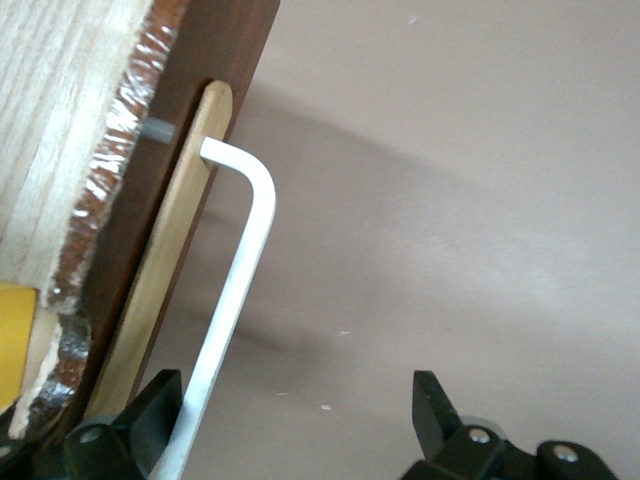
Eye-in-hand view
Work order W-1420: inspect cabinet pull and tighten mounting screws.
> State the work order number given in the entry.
W-1420
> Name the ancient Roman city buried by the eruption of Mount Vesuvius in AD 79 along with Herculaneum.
Pompeii
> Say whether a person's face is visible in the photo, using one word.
No
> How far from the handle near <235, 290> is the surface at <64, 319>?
5.0 centimeters
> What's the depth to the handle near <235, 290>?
13.4 centimeters
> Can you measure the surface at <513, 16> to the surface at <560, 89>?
6.5 centimeters
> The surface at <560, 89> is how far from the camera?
28.4 centimeters
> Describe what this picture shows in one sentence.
A pale bent-bar handle is mounted on a light wooden strip against a dark brown wooden edge, with black gripper parts at the bottom and a plain greyish surface behind.
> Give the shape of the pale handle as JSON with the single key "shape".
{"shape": "long bar with a curved bend"}
